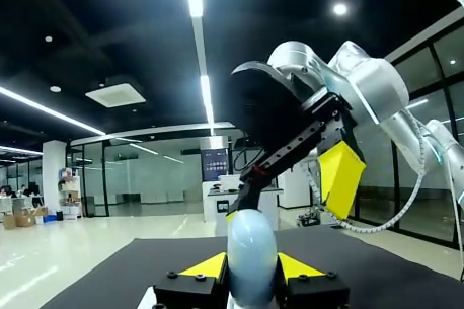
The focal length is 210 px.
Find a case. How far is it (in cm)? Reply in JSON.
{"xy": [250, 262], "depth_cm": 9.7}
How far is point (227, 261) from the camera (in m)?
0.108
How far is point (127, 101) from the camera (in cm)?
327.1
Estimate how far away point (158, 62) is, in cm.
262.6
